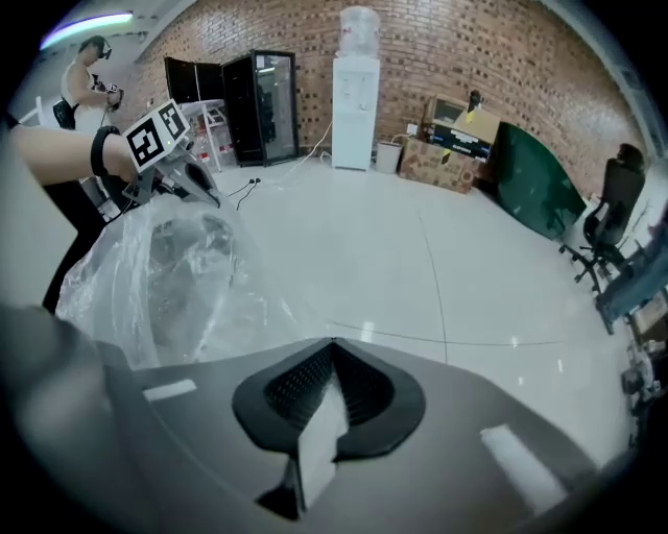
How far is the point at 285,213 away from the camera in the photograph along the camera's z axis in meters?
0.709

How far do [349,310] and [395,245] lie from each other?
12.46 inches

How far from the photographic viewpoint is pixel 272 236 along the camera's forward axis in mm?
593

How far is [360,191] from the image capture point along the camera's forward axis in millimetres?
884

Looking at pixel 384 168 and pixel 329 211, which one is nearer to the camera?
pixel 329 211

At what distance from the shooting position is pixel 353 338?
34.9 cm

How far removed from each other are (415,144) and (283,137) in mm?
1161

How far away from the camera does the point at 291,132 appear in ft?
4.061

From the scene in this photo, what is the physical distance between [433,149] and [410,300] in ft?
3.774

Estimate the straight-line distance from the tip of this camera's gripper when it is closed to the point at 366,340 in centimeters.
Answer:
28.7

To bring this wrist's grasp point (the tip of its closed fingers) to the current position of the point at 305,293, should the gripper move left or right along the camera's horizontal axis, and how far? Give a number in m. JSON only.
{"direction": "left", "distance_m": 0.076}

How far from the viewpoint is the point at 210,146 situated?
1.120 m

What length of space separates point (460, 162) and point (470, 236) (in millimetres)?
717

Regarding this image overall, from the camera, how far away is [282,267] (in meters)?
0.490

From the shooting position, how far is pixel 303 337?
1.136 ft

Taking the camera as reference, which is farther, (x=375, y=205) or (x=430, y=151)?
(x=430, y=151)

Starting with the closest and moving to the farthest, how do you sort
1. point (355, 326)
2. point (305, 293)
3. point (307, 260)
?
point (355, 326)
point (305, 293)
point (307, 260)

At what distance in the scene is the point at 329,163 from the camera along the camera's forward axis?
1.302 metres

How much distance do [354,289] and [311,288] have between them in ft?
0.399

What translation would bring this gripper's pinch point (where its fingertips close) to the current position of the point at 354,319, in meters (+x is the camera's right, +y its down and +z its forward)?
(0.055, 0.095, 0.274)

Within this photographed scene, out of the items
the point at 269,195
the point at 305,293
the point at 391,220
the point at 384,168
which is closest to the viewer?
the point at 305,293

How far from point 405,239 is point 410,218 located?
0.179 metres

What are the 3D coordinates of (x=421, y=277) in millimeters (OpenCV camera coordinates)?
(277, 55, 469)

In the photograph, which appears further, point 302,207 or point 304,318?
point 302,207

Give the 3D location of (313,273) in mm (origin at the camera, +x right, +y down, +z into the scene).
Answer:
(-66, 39, 475)

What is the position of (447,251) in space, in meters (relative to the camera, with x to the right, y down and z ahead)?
(0.451, -0.037, 0.554)

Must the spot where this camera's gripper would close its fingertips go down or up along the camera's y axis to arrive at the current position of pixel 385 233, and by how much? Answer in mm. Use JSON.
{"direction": "up", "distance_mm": 167}
